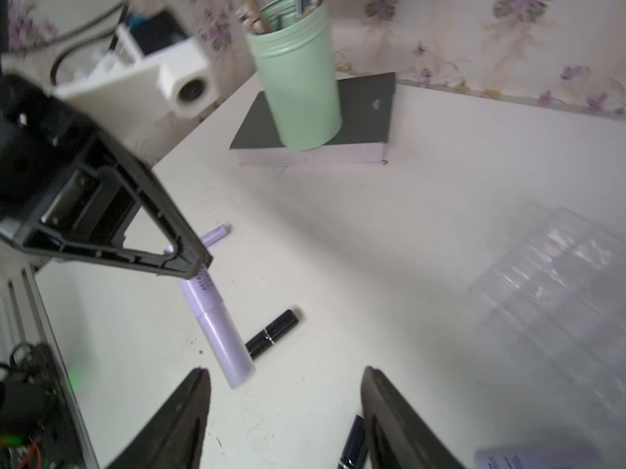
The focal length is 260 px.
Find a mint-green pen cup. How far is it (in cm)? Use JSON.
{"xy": [292, 54], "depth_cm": 31.0}
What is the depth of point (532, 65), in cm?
39.5
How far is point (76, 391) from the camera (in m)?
0.37
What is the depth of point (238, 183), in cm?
49.2
